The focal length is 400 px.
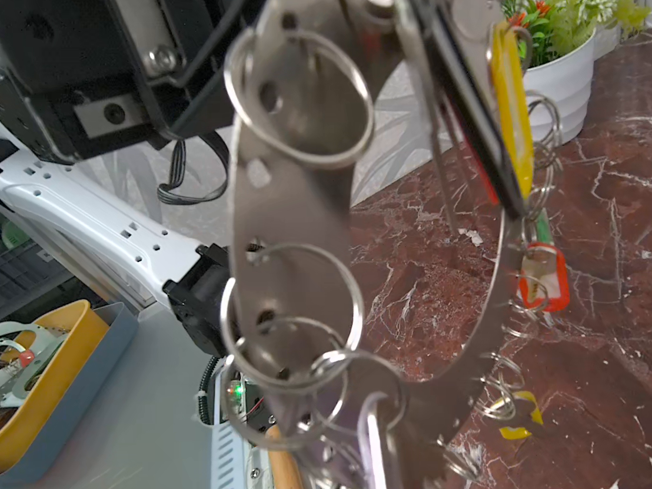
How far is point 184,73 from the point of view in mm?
125

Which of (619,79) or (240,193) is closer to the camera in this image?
(240,193)

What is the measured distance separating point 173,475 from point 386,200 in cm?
45.1

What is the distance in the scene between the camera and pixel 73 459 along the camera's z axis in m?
0.547

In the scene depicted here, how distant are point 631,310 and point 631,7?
38.3cm

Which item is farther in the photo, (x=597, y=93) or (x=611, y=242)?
(x=597, y=93)

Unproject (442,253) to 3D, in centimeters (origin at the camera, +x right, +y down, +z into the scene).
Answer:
(14.9, 1.2, 49.1)

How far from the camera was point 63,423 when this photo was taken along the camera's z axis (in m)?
0.582

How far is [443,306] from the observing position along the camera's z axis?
0.426 metres

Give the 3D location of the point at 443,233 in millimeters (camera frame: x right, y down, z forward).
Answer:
(159, -12, 518)

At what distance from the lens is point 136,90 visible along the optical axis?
14.6 cm

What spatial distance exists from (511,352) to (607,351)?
8.0 cm

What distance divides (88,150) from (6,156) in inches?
14.33

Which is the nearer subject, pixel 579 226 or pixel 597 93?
pixel 579 226

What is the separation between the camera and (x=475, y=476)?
273 millimetres

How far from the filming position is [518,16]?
47.1cm

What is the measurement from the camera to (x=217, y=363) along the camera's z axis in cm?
54.4

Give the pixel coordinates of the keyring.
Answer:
(290, 190)
